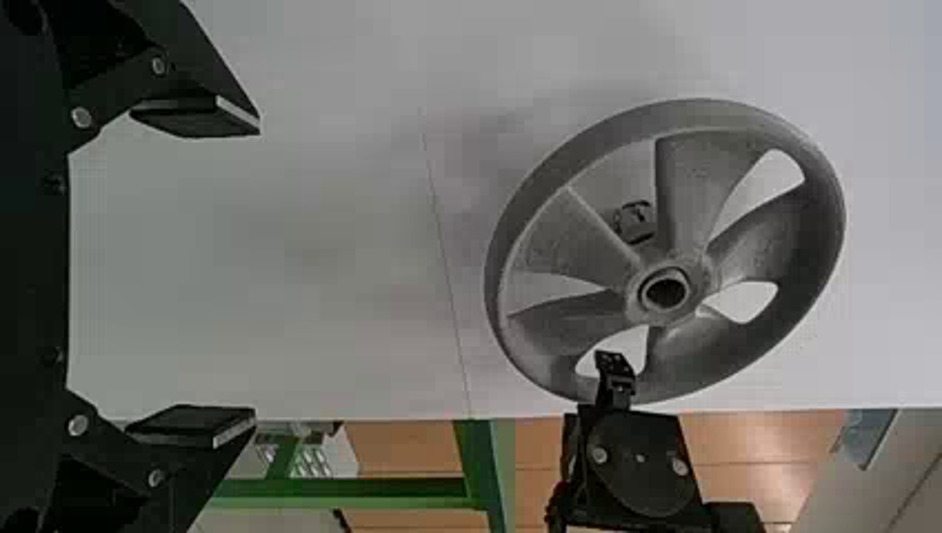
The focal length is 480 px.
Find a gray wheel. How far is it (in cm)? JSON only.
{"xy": [656, 278], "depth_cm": 37.4}
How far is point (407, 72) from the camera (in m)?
0.41
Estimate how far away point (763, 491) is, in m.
1.40
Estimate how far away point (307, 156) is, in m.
0.46
